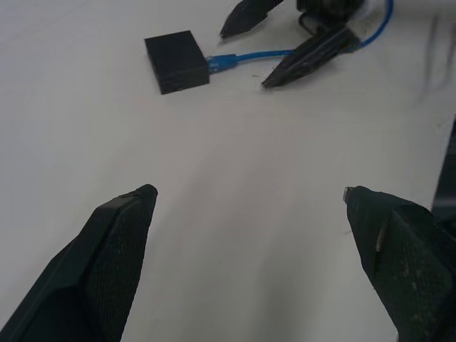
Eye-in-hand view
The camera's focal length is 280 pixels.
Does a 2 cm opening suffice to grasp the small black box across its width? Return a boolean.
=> false
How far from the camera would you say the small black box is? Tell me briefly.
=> Close to 23.0 cm.
